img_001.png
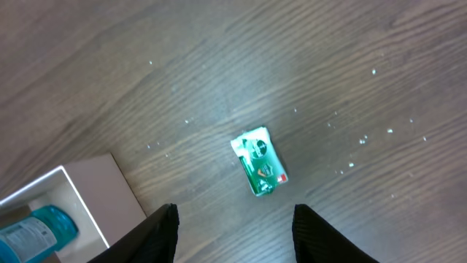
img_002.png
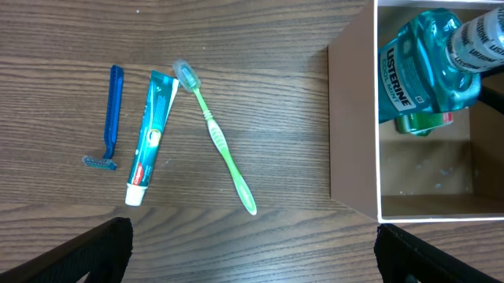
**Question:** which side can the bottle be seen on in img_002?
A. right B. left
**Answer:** A. right

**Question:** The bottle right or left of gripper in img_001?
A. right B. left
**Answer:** B. left

